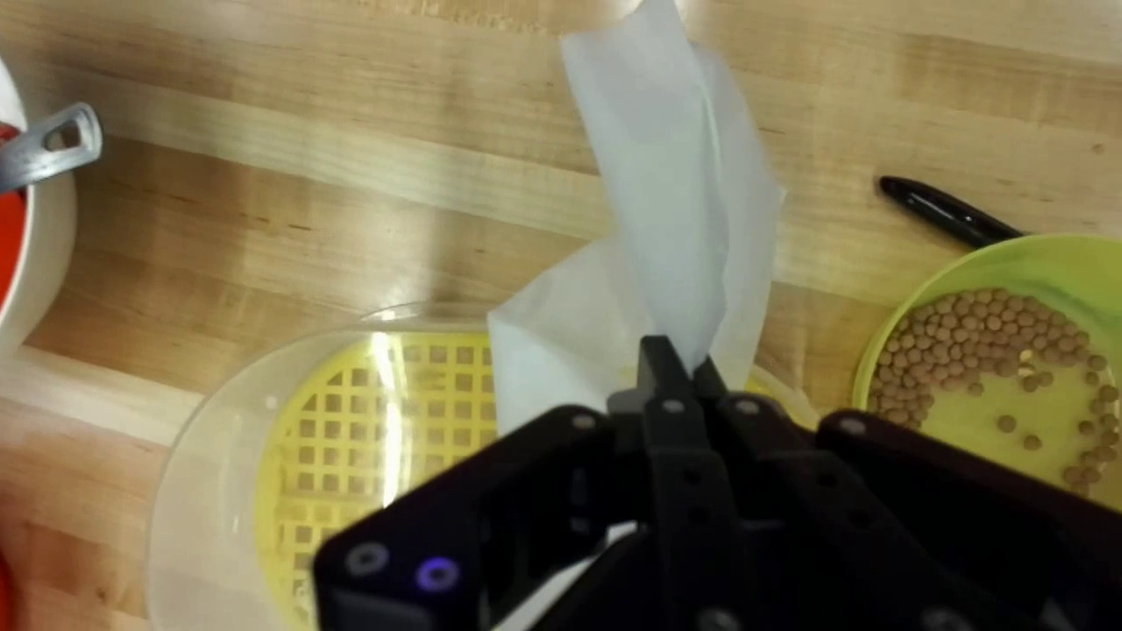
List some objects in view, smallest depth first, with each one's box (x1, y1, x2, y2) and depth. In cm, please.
- metal spoon: [0, 103, 103, 195]; 21.3 cm
- white bowl: [0, 60, 76, 358]; 22.9 cm
- black pen: [879, 176, 1024, 248]; 23.9 cm
- clear plastic container: [147, 305, 495, 631]; 26.3 cm

